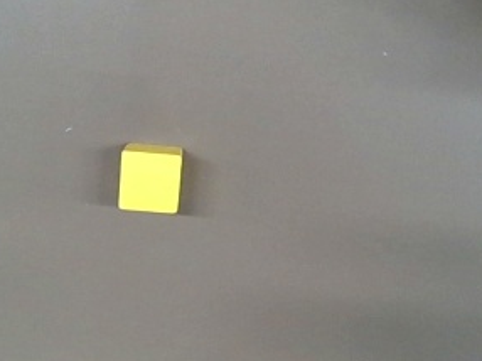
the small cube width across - 5.5 centimeters
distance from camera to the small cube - 54.5 centimeters
